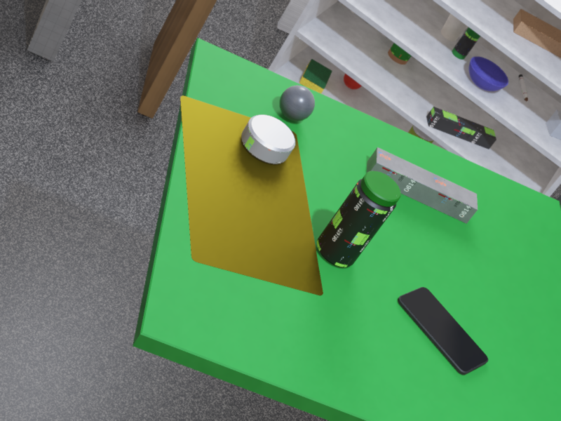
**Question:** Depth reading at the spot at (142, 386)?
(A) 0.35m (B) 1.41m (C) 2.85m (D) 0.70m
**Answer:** (C)

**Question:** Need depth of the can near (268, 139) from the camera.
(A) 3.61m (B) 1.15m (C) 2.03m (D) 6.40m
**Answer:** (C)

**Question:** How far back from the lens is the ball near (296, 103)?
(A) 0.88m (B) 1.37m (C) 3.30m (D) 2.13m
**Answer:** (D)

